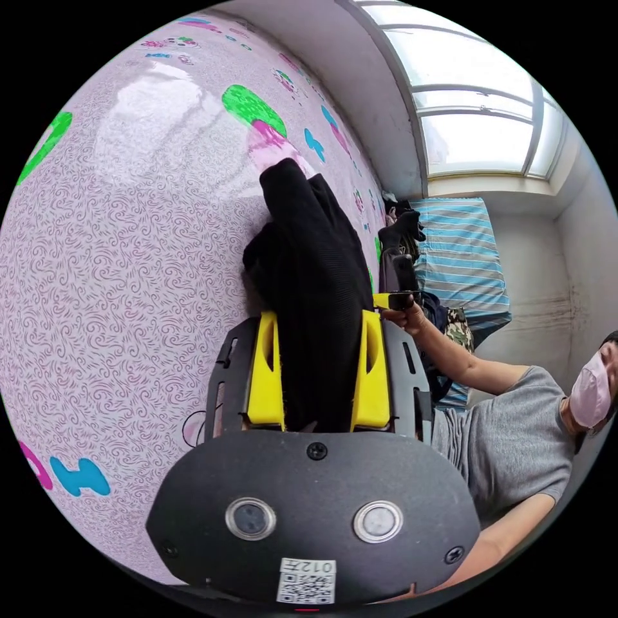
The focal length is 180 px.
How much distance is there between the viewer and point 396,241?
77.4cm

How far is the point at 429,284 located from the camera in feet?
4.445

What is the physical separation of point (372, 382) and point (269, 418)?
0.149 feet

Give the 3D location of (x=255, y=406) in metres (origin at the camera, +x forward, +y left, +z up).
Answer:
(0.064, 0.023, -0.037)

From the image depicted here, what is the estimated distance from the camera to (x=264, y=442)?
0.047 m

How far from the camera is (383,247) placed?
77.5 cm

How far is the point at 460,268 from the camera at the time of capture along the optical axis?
4.017 ft

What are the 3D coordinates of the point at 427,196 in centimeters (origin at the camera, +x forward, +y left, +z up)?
(139.8, -118.1, 121.3)

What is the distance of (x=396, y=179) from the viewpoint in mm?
1273

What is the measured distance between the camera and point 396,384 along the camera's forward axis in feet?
0.235

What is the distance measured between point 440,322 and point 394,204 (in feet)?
3.418

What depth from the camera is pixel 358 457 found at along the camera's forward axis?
0.043 metres

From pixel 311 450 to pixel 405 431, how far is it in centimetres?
3.6

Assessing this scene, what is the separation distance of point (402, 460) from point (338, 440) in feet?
0.073

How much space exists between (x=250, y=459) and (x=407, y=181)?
6.457 ft

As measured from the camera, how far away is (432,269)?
1351 mm

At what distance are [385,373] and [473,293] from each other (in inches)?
68.45

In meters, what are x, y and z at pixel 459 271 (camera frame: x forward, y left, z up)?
(1.232, -1.273, 0.364)
